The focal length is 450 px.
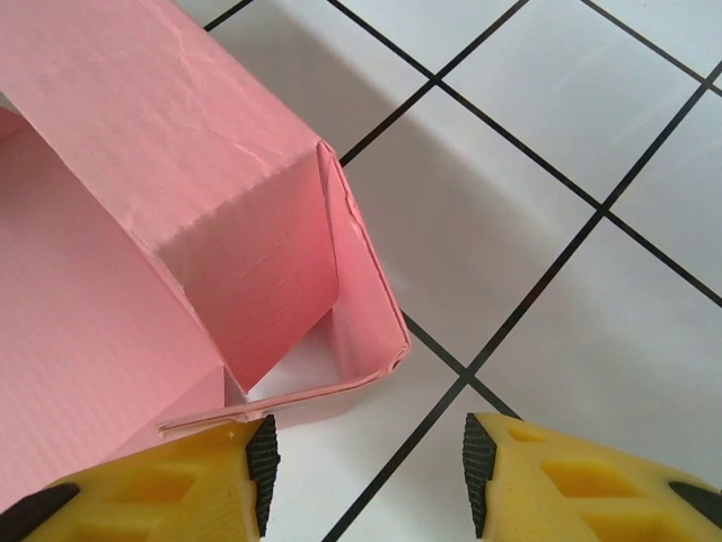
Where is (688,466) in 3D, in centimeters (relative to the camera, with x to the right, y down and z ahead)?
(12.5, 7.3, 16.8)

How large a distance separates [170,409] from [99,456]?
2.8 centimetres

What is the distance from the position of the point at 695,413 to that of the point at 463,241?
11.4 cm

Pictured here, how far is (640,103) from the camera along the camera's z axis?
0.721 feet

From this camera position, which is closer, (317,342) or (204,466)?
(204,466)

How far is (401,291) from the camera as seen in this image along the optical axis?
18.3cm

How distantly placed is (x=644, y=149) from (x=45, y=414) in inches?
10.97

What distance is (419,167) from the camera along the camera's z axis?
201 mm

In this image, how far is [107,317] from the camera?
172mm

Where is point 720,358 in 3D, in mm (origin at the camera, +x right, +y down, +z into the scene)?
(148, 34, 182)

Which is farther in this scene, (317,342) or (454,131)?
(454,131)

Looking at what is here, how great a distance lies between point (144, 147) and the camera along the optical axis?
0.076 metres

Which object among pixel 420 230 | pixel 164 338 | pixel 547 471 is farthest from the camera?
pixel 420 230

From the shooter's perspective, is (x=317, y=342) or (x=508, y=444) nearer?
(x=508, y=444)

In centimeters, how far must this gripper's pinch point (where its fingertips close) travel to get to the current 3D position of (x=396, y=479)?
7.9

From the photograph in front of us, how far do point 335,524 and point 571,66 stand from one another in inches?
9.29

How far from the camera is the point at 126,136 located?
7.7 cm

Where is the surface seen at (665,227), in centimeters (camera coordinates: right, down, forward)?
(13.7, -2.2, 19.9)

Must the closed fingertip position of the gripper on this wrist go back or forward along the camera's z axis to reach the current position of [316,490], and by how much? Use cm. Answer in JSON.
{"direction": "forward", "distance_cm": 6.5}

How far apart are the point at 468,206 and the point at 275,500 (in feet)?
0.461

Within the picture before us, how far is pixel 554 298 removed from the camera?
0.186 metres

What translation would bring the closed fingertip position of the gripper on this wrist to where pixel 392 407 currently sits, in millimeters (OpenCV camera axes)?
(10, 15, 75)

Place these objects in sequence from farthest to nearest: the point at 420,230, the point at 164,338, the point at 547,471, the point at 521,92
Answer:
the point at 521,92, the point at 420,230, the point at 164,338, the point at 547,471

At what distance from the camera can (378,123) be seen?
8.14 inches

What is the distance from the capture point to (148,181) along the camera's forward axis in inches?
2.91

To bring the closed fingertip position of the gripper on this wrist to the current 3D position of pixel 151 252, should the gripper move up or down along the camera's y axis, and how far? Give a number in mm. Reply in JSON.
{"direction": "up", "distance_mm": 38}
